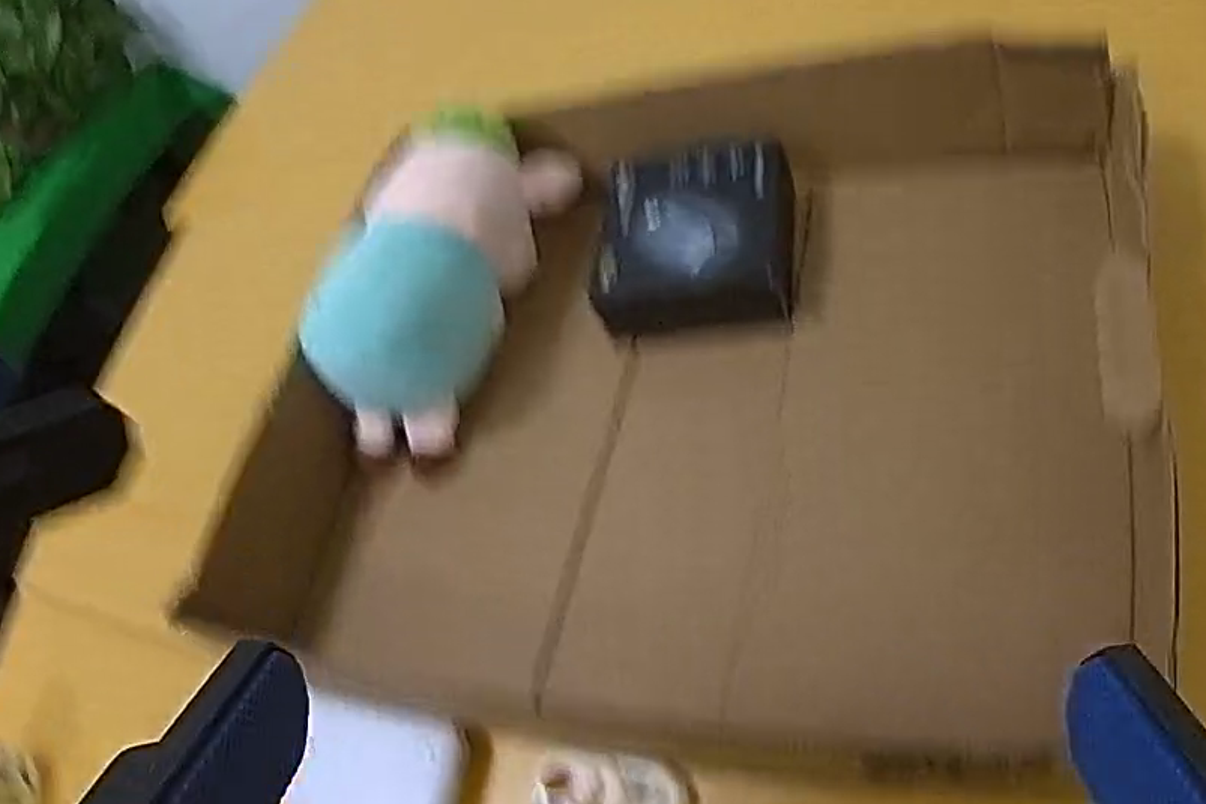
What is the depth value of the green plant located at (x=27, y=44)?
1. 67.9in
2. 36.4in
2.

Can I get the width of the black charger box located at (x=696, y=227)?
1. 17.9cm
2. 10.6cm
2.

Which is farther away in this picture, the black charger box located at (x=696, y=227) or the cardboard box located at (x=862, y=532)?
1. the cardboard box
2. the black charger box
2.

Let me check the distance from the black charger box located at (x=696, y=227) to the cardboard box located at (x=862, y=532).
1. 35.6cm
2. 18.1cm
2.

